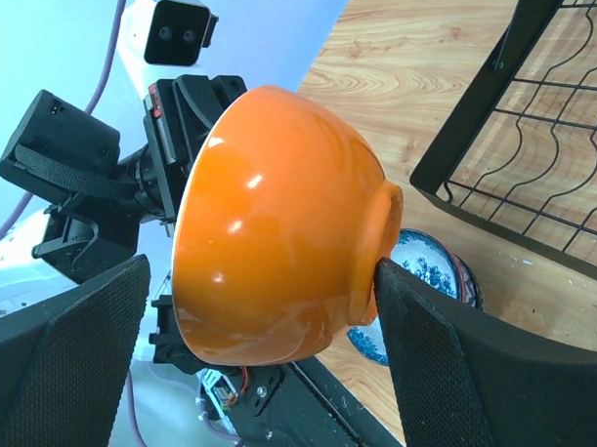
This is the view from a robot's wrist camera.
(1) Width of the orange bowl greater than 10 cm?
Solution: Nope
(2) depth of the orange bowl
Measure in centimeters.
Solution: 12.9 cm
